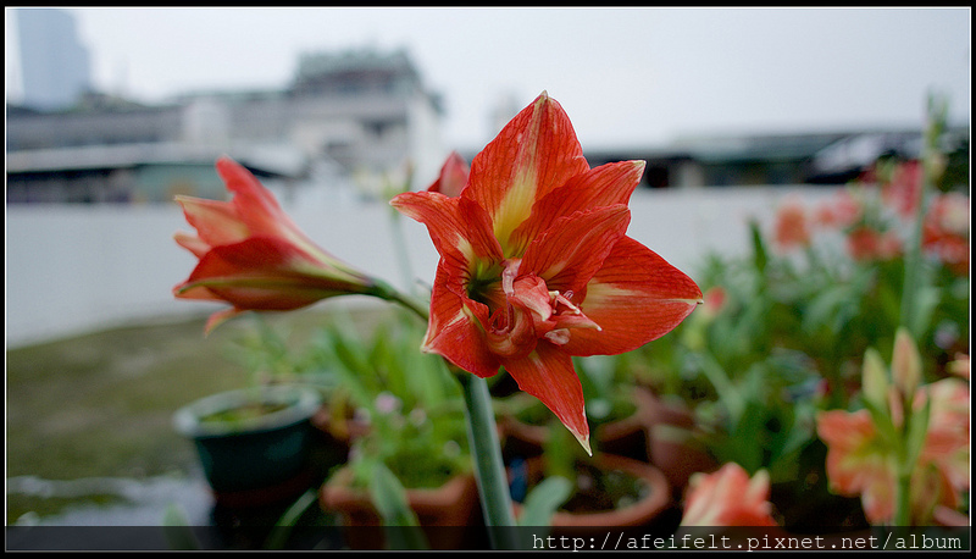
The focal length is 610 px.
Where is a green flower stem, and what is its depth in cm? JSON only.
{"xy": [477, 439], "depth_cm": 30.7}
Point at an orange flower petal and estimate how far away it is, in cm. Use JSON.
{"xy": [525, 166], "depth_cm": 28.9}
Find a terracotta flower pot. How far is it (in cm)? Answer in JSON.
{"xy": [420, 501], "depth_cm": 80.3}
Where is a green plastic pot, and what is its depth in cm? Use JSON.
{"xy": [251, 436], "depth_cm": 103.7}
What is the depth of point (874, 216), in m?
1.471
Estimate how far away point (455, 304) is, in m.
0.277
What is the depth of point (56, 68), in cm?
57.5
